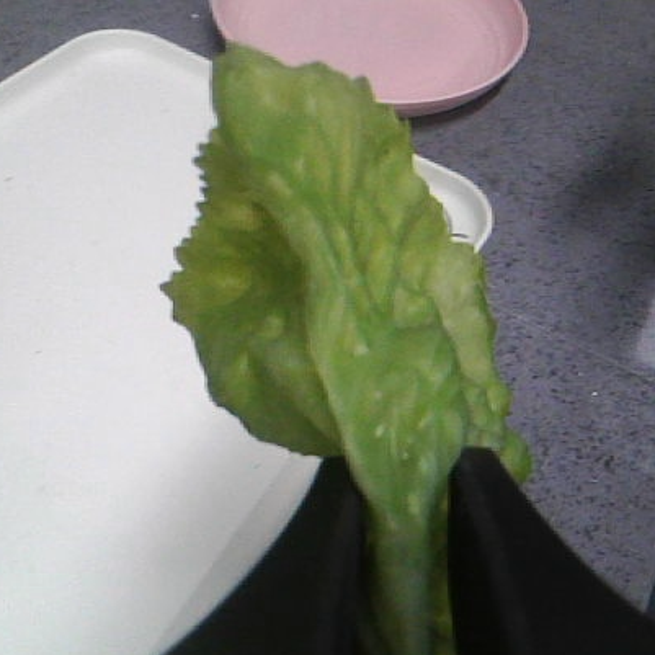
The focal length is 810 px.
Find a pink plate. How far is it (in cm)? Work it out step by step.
Position in the image: (423, 20)
Opposite edges: (221, 31), (526, 31)
Apparent span = 526 - 221 = 305 px
Real span: about 19.1 cm
Depth = focal length * real span / apparent span = 810 * 19.1 / 305 = 50.7 cm
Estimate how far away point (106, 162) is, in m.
0.422
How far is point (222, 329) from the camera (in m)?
0.133
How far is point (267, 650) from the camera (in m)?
0.069
